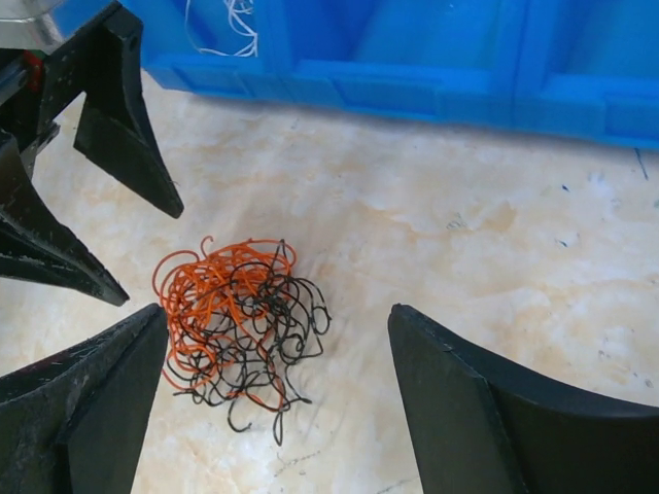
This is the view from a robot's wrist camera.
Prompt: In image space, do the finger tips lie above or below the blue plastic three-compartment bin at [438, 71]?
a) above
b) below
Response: b

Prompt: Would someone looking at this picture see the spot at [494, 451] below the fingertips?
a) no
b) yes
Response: b

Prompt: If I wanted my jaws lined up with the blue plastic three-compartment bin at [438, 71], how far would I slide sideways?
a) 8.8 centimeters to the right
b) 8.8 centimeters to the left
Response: a

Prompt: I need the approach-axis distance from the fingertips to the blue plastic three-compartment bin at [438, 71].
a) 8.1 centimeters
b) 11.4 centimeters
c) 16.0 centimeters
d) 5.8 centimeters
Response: c

